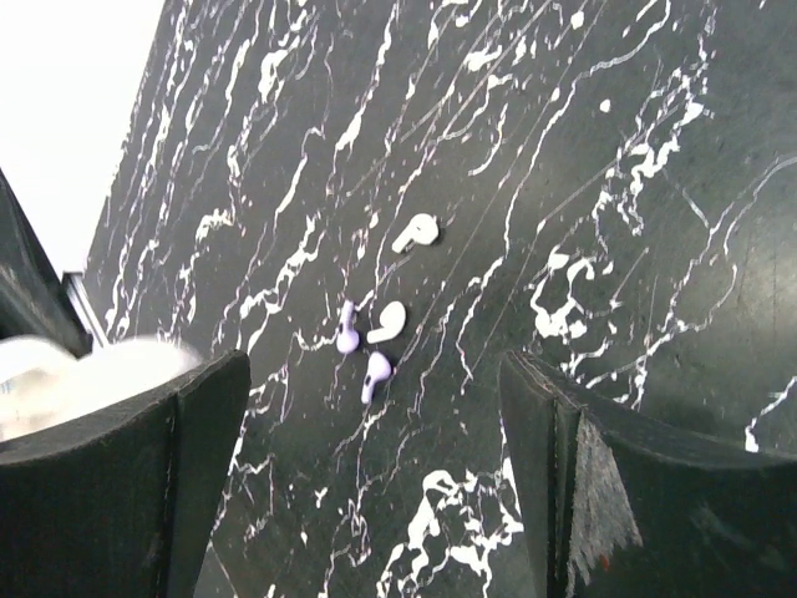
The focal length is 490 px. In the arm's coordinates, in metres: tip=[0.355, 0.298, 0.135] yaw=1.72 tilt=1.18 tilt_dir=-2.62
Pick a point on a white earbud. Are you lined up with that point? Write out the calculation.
White earbud: at (421, 231)
Spot straight below the gripper: (536, 367)
Error right in the image ≈ -0.059 m
Error up in the image ≈ 0.077 m
Image right, in the arm's axes = (cos(yaw), sin(yaw)) = (cos(1.72), sin(1.72)) = (-0.149, 0.989)
Image up, in the arm's axes = (-sin(yaw), cos(yaw)) = (-0.989, -0.149)
Move = error right × image right + error up × image up = -0.059 × (-0.149, 0.989) + 0.077 × (-0.989, -0.149) = (-0.067, -0.070) m
Target = tip + move = (0.355, 0.298) + (-0.067, -0.070) = (0.288, 0.228) m
Distance to move = √((-0.067)² + (-0.070)²) = 0.097 m
Lined up (within 0.02 m)? 0.097 ≥ 0.02, so no
